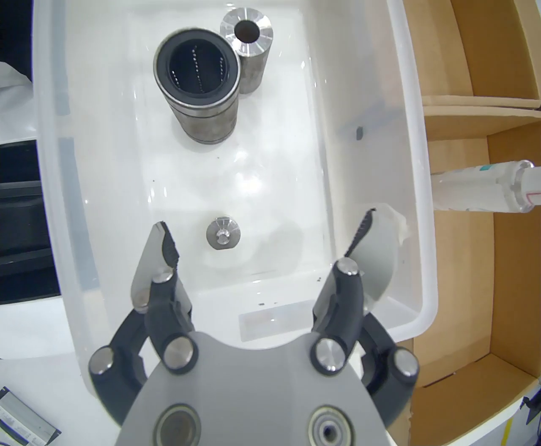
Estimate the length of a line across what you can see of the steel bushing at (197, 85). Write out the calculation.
Physical size ≈ 4.9 cm
Edges: (168, 103), (239, 62)
Apparent size = √((239 − 168)² + (103 − 62)²) = 82 px
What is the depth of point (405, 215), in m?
0.121
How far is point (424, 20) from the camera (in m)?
0.210
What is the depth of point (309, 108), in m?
0.199
